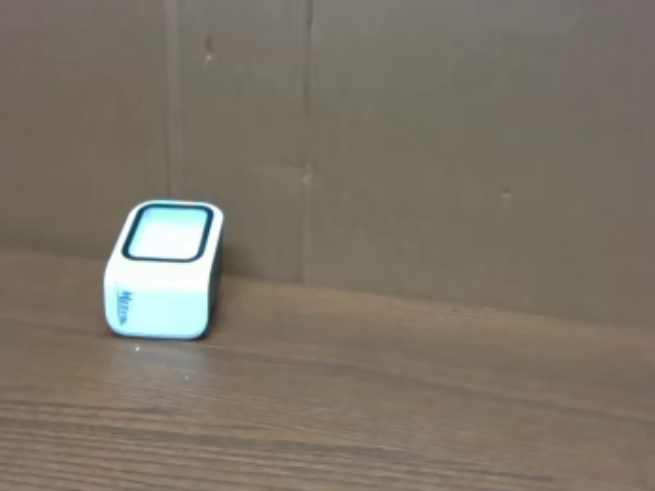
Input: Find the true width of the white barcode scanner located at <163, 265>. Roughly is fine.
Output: 0.10 m or so.
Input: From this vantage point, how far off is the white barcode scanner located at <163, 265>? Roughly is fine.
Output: 0.52 m or so.
